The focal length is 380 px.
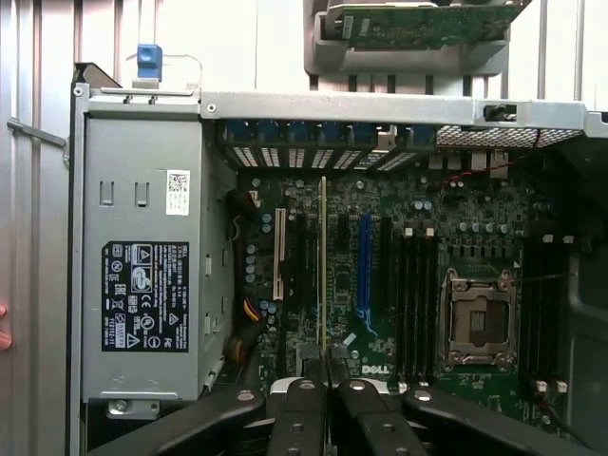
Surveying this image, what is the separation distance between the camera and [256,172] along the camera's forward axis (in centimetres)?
36.0

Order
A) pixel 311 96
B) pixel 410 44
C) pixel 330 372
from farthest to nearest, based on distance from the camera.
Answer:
1. pixel 410 44
2. pixel 311 96
3. pixel 330 372

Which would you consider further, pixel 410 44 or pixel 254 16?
pixel 254 16

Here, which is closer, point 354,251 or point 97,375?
point 97,375

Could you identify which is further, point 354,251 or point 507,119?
point 354,251

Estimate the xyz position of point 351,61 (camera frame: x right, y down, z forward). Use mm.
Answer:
(49, -173, 375)

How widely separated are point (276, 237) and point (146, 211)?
0.490 ft

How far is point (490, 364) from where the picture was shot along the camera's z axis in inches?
14.35

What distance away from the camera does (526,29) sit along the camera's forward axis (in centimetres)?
38.6

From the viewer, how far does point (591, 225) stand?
34.5 cm

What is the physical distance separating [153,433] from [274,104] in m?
0.175

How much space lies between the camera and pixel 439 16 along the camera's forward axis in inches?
12.16

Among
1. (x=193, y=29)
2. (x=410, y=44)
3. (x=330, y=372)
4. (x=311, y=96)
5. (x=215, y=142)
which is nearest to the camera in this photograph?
(x=330, y=372)

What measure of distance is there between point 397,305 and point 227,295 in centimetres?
16.3

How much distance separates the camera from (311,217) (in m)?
0.362

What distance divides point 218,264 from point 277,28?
0.252 m

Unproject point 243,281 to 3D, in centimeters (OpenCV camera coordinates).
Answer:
(-5.7, 4.7, 36.0)

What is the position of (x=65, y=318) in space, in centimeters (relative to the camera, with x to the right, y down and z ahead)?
(-23.7, 8.6, 36.9)

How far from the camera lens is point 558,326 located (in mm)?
369

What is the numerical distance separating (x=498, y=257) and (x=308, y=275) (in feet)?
0.618

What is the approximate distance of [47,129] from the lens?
0.368 metres

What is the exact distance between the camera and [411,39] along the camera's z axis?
1.120ft

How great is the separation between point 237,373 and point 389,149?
0.636ft
